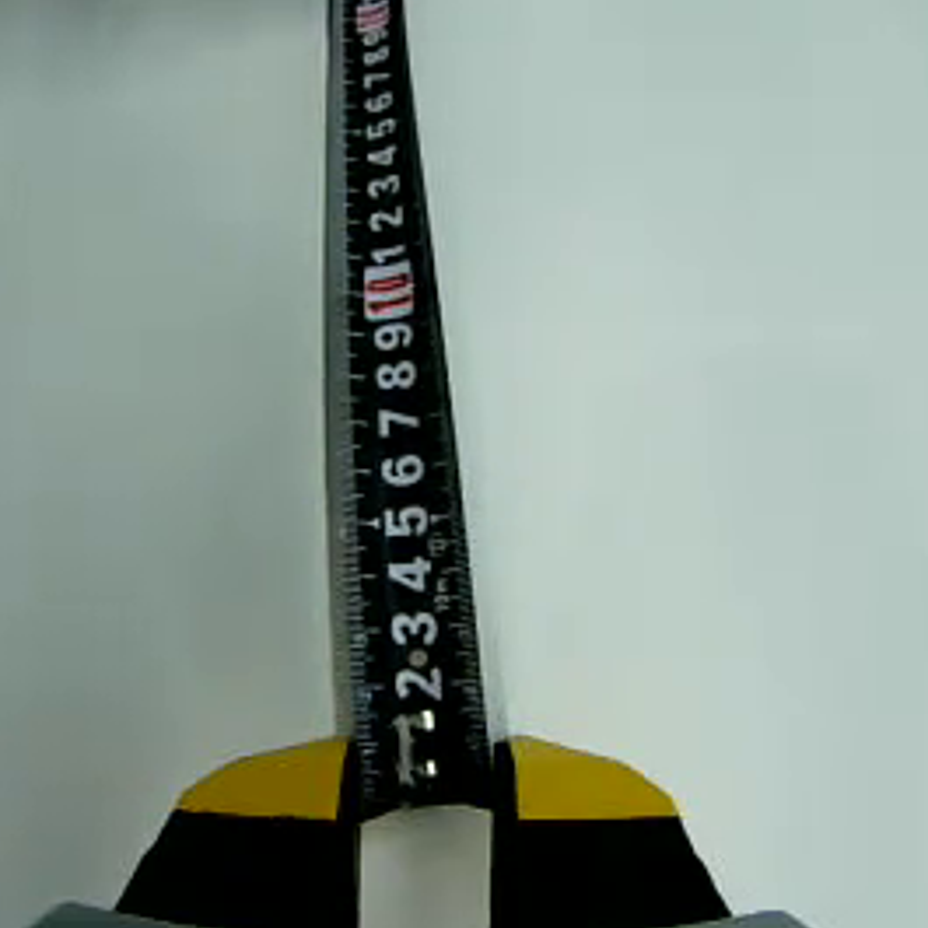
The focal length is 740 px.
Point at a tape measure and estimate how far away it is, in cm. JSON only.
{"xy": [400, 523], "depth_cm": 13.3}
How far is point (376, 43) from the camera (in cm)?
19.7
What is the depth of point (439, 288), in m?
0.17
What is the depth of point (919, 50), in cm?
21.8
